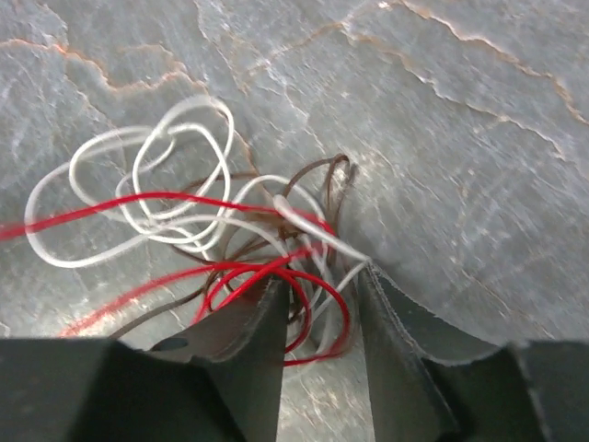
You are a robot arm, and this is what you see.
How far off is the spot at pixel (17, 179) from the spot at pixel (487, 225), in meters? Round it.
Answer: Approximately 0.22 m.
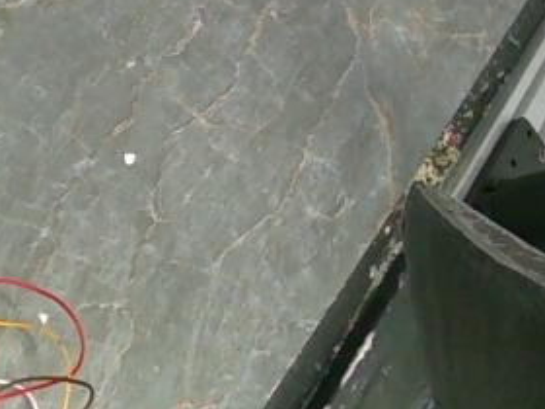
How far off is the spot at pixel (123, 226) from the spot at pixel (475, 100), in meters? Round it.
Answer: Approximately 0.35 m.
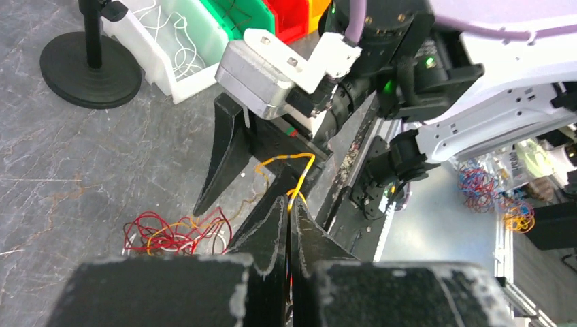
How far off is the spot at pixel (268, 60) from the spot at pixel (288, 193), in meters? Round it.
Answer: Approximately 0.10 m.
